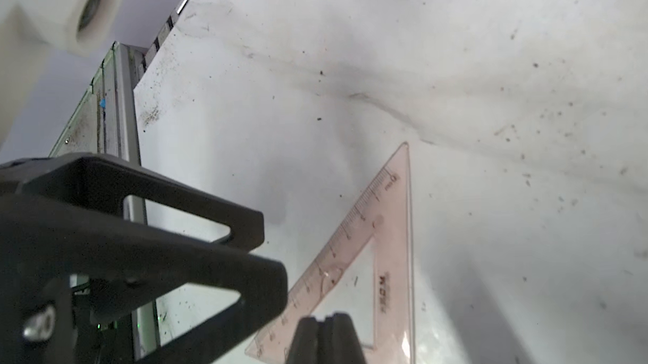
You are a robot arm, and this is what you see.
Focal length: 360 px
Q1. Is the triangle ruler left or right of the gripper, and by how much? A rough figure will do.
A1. right: 22 mm

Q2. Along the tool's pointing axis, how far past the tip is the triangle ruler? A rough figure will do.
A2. 52 mm

